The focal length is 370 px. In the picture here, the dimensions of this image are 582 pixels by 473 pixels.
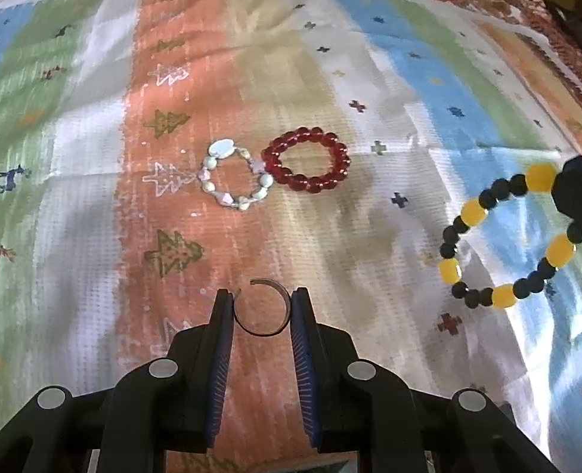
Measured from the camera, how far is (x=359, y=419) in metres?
0.070

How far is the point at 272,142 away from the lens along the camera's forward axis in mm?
314

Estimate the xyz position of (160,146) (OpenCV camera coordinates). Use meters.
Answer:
(-0.112, -0.077, 0.295)

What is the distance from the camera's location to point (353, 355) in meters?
0.089

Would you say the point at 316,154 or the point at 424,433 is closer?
the point at 424,433

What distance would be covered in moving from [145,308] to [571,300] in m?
0.390

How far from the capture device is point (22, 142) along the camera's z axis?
0.262 metres

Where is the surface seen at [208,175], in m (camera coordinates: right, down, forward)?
(-0.066, -0.049, 0.285)

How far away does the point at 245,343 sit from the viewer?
0.225 m

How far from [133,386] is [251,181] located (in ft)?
0.768

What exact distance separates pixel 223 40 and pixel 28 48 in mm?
260

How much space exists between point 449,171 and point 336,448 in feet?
1.076

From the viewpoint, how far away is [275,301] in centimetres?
24.3

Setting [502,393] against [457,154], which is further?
[457,154]

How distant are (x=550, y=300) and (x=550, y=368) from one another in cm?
7.0

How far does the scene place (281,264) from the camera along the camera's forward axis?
25.8 cm

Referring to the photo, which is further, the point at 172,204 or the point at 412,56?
the point at 412,56

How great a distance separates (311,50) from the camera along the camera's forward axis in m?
0.406

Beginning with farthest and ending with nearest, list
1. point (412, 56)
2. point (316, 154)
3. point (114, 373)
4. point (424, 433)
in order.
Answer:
point (412, 56), point (316, 154), point (114, 373), point (424, 433)

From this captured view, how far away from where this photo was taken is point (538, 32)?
2.351ft

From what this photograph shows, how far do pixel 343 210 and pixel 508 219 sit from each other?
7.25 inches

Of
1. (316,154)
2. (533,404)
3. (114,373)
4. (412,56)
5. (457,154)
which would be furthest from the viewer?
(412,56)

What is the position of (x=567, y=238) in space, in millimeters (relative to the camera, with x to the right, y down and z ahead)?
(110, 3, 115)
